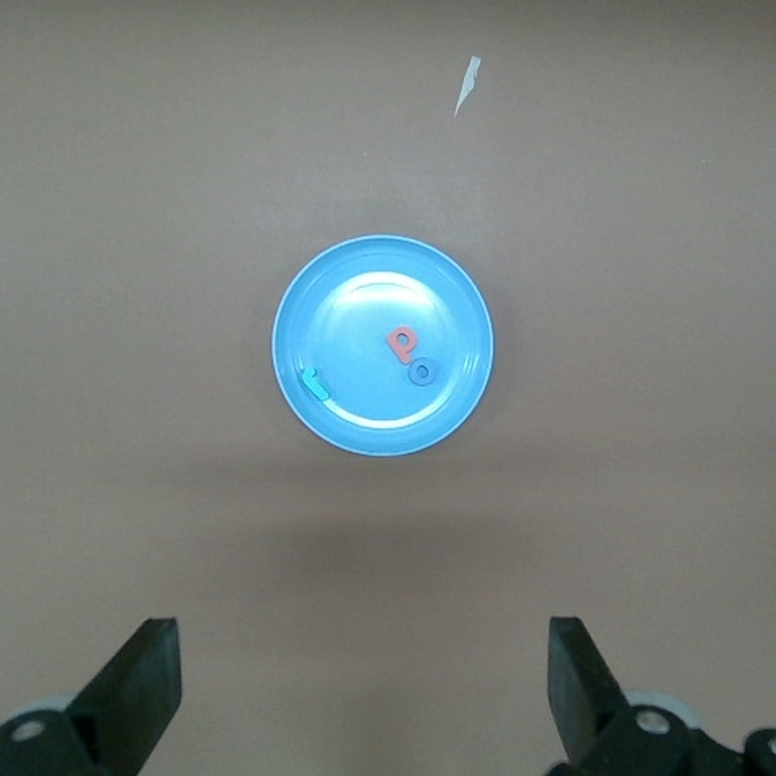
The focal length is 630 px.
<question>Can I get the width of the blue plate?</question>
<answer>The width of the blue plate is 19.7 centimetres.</answer>
